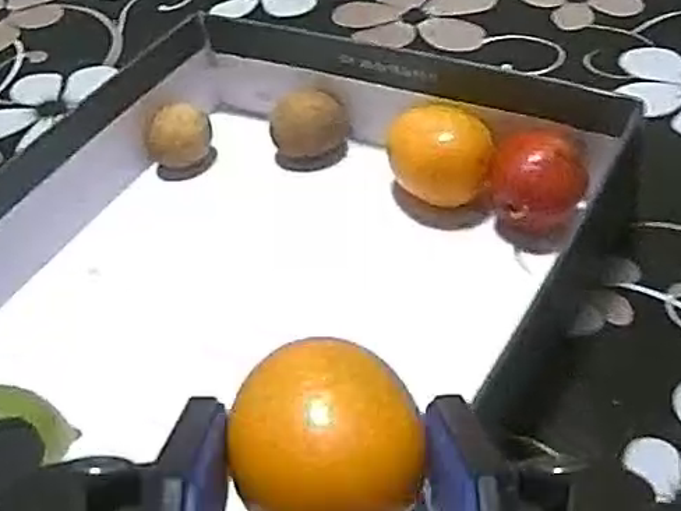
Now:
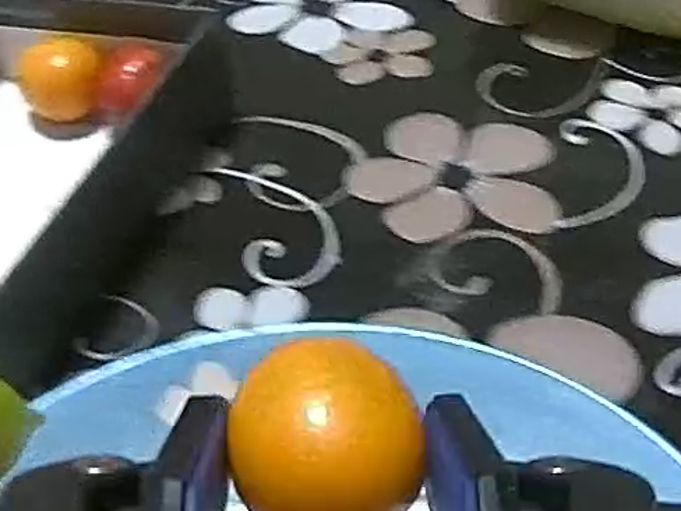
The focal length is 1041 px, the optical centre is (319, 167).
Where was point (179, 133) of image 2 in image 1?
[600, 242]
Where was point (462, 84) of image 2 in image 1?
out of view
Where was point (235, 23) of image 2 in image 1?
[617, 100]
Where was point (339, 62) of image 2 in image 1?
out of view
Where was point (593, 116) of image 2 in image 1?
out of view
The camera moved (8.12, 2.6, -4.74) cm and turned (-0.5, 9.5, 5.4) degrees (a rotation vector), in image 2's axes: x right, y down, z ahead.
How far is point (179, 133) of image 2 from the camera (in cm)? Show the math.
Match in image 1: (600, 242)
Lens distortion: too large to triangulate
Depth ~ 35.3 cm
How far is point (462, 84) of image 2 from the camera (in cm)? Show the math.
Match in image 1: out of view, so can't triangulate
Depth ~ 39.7 cm
